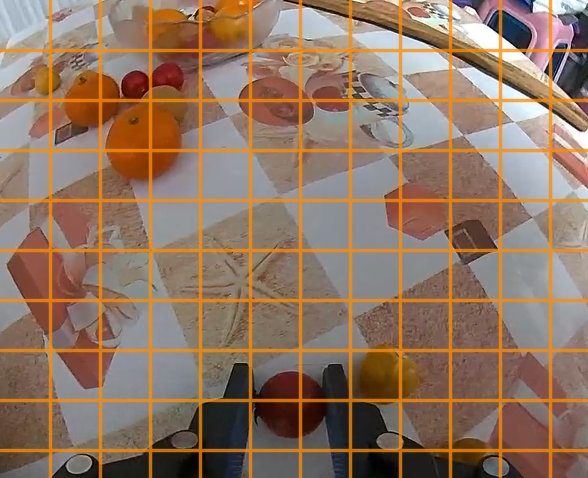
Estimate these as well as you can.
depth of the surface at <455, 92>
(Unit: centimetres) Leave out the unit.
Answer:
22.3
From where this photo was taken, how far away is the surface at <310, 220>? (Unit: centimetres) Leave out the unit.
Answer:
15.9
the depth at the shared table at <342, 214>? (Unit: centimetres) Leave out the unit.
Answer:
16.1
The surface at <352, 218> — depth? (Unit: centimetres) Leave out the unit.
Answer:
16.0
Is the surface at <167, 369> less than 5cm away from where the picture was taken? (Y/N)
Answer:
N
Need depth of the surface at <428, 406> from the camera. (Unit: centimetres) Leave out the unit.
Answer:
11.9
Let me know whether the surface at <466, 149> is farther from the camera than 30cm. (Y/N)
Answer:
N
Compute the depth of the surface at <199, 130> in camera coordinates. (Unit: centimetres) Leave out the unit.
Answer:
18.7
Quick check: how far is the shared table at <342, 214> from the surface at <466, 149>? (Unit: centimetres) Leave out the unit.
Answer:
10.0
